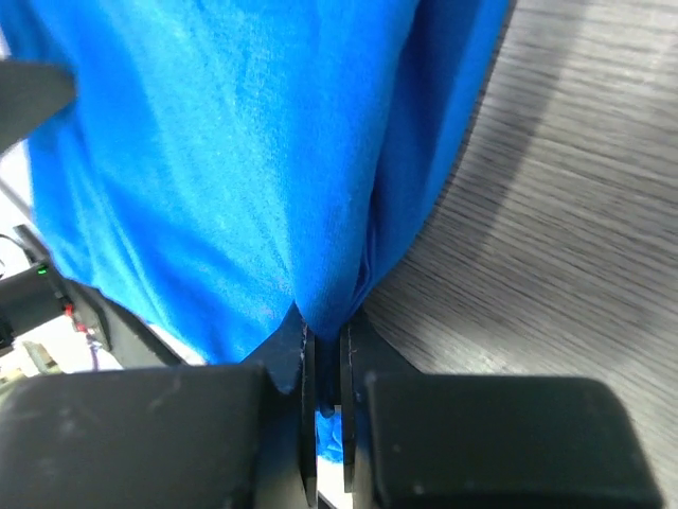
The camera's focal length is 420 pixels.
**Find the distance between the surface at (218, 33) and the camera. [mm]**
124

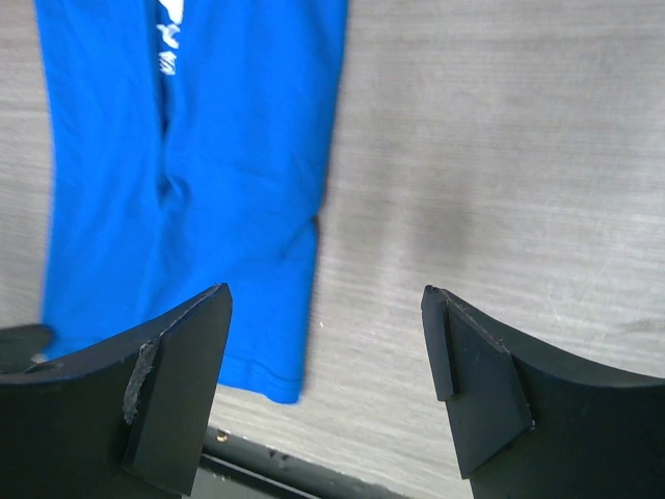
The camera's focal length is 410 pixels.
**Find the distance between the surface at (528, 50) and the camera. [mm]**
201

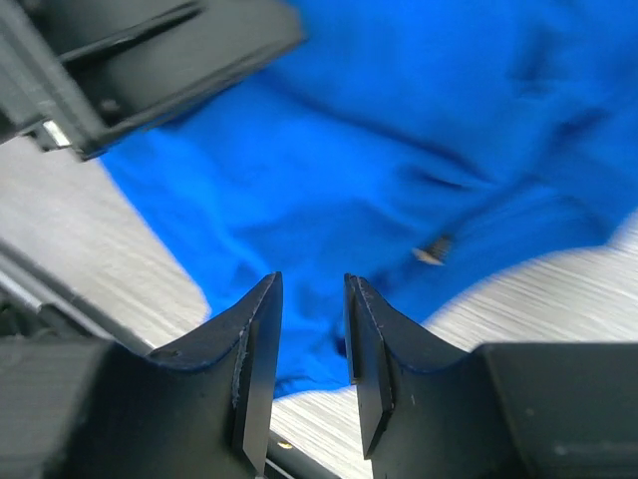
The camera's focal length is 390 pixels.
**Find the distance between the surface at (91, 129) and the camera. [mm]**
109

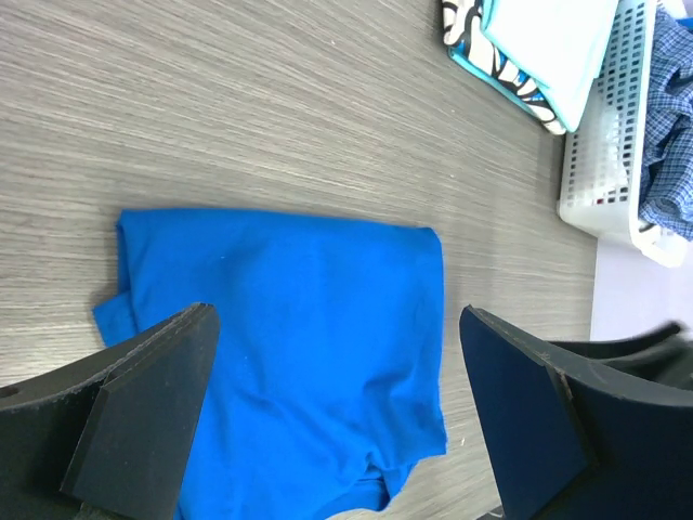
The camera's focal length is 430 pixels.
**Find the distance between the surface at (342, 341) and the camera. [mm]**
305

